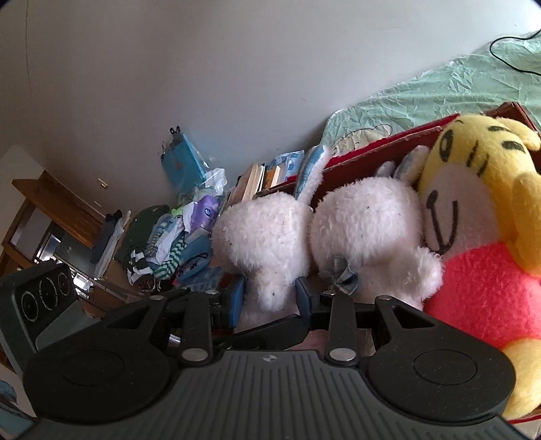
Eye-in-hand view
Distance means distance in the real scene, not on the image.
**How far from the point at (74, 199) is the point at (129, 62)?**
196.1 cm

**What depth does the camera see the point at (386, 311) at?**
7.6 cm

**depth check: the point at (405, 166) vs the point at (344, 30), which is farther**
the point at (344, 30)

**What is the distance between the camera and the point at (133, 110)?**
76.9 cm

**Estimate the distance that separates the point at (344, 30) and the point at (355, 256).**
50.2 cm

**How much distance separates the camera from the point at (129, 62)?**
58.8 cm

